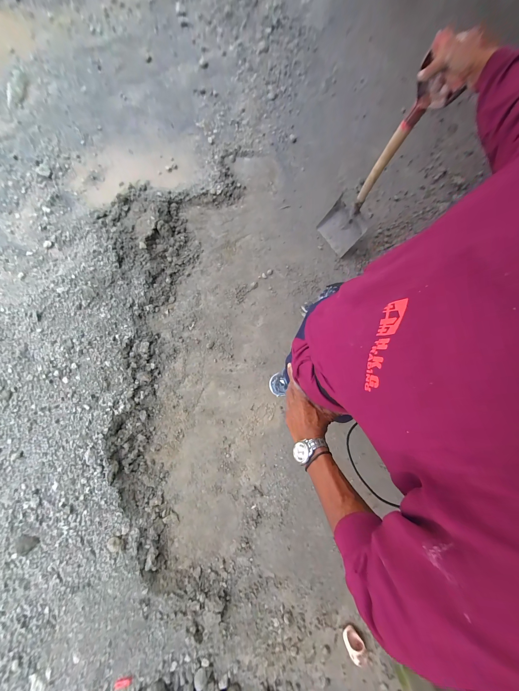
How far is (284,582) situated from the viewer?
1244mm

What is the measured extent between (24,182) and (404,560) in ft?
8.754

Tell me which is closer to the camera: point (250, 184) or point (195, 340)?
point (195, 340)

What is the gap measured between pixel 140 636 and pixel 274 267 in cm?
209.6

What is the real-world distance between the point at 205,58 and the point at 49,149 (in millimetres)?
1346

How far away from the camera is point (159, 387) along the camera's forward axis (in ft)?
4.681

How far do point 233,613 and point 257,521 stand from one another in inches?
17.45

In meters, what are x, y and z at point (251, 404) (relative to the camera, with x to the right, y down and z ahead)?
(-0.047, 0.342, 1.384)

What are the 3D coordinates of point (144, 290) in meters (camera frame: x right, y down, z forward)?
(-0.698, -0.332, 1.460)

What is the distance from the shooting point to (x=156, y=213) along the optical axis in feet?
5.039

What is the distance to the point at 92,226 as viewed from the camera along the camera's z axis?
58.91 inches

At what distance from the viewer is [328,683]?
1.184m

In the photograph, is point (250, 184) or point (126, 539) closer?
point (126, 539)

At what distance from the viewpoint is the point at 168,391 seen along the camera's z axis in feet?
4.676

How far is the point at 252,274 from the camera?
1536 millimetres

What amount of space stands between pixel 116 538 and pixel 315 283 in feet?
5.893

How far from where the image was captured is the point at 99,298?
1402 millimetres

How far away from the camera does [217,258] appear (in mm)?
1584

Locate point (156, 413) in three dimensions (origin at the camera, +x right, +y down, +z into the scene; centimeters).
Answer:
(-60.8, 40.2, 141.9)

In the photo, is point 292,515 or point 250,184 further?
point 250,184

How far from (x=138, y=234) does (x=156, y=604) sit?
204.0 cm
